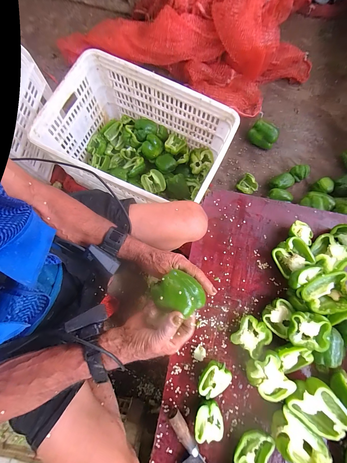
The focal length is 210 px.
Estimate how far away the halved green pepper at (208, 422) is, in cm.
46.6
